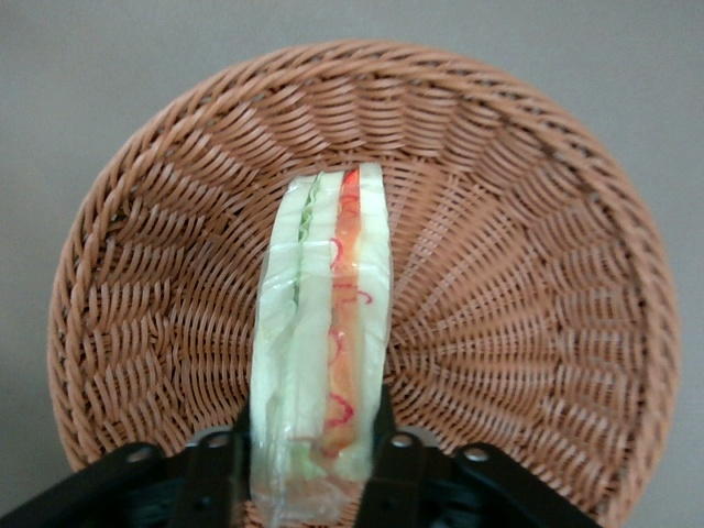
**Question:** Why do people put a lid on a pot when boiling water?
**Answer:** A lid keeps the heat in, so the water boils faster.

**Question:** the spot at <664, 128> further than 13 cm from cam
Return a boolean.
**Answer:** true

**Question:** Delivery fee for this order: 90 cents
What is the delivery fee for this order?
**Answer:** 90 cents

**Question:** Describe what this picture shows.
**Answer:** A black gripper holds a sandwich in clear wrapping over a round, brown woven basket on a plain grey surface.

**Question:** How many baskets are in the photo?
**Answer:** One

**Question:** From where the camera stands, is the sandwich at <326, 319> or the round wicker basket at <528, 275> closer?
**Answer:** the sandwich

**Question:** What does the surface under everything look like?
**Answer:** Plain and grey

